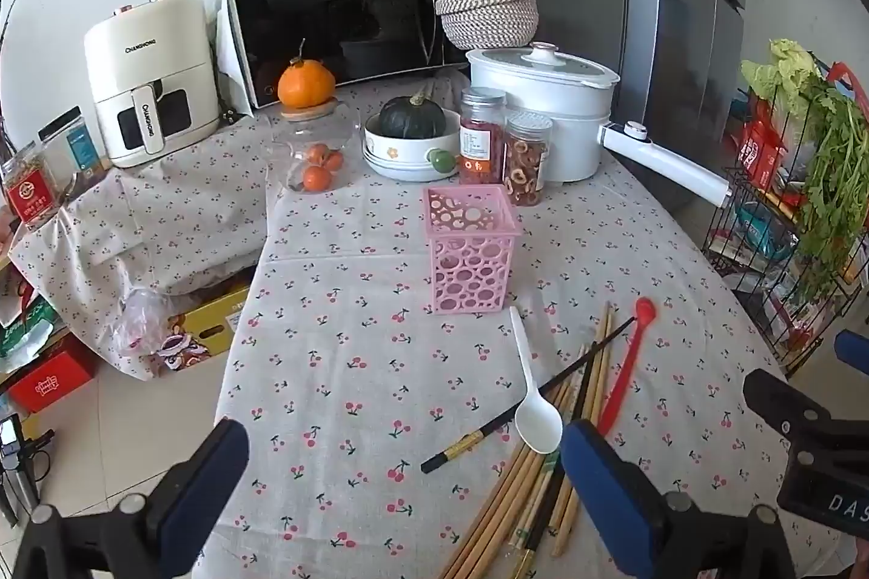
### If the white pot located at (572, 91) were slid sideways to the farther side edge of the photo, which edge would it reach, left or right?
Options: right | left
left

### If the arm carries something sideways from the red spoon located at (643, 307) to the dark squash, which direction does it move across the picture, right or left?
Options: right | left
left

### Which way would you flick the dark squash, left or right from the camera's view, to widen its gap to the red spoon located at (643, 307)?
Options: right | left
left

### When a scanner sweeps this picture from top to bottom, does it reach the red spoon located at (643, 307) earlier than the dark squash?
Options: no | yes
no

### Which fits the blank to make this false, closer to or farther from: 'the dark squash is ___ the camera than the white plastic spoon located at (539, 424)'?
Options: farther from | closer to
closer to

### Starting from the middle of the photo, should the arm slide left or right to avoid the white pot located at (572, 91)?
Options: right | left
left

